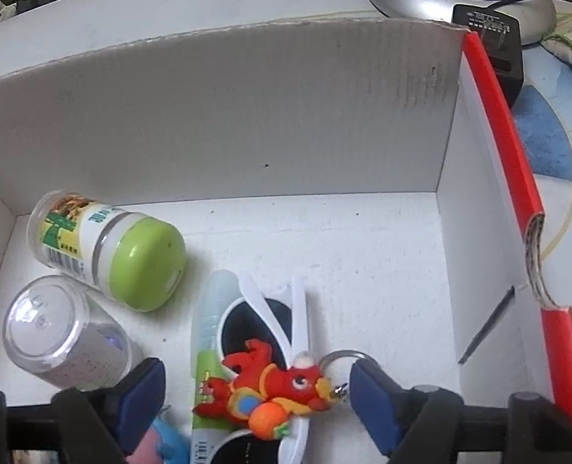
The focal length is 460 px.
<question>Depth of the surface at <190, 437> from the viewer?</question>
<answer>About 7.1 in.</answer>
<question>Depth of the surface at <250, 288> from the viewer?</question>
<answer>About 8.2 in.</answer>
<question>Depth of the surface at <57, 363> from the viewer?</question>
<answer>About 6.1 in.</answer>
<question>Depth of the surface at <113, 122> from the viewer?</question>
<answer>About 8.6 in.</answer>
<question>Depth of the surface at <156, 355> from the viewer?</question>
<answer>About 8.7 in.</answer>
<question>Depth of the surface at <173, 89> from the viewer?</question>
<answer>About 8.0 in.</answer>
